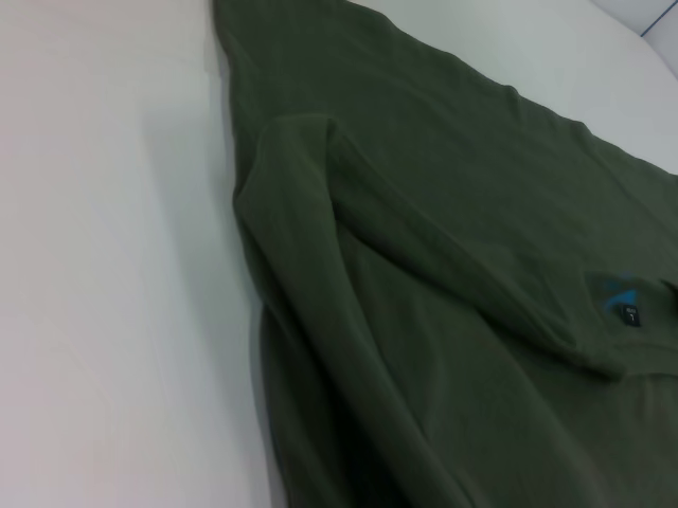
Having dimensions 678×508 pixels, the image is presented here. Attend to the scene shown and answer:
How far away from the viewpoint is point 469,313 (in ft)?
0.989

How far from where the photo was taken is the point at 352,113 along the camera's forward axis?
0.364m

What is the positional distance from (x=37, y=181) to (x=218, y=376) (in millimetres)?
89

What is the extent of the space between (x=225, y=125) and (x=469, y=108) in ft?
0.740

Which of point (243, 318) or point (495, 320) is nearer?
point (243, 318)

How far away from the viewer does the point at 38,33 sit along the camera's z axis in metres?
0.263

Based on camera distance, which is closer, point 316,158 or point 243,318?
point 243,318

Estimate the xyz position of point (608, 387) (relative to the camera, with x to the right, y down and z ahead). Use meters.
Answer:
(0.141, 0.066, 0.331)

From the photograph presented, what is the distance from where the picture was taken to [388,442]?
8.40 inches

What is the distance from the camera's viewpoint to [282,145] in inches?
11.24

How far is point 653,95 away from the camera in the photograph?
0.821 meters

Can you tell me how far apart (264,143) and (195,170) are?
0.129 feet

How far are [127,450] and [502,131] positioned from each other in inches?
14.54

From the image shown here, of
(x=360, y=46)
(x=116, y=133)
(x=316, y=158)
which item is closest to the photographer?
(x=116, y=133)

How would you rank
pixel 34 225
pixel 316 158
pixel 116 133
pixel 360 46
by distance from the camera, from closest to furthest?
1. pixel 34 225
2. pixel 116 133
3. pixel 316 158
4. pixel 360 46

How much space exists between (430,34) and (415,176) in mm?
206

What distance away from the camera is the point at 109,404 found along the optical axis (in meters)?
0.182

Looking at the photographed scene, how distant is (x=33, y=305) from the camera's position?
188 mm

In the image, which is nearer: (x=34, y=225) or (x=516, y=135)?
(x=34, y=225)

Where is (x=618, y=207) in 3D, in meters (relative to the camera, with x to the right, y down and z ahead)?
(0.220, -0.039, 0.500)

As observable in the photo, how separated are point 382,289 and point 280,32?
181mm

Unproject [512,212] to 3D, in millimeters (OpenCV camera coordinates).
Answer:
(110, -28, 395)

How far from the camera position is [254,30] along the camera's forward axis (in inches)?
14.18
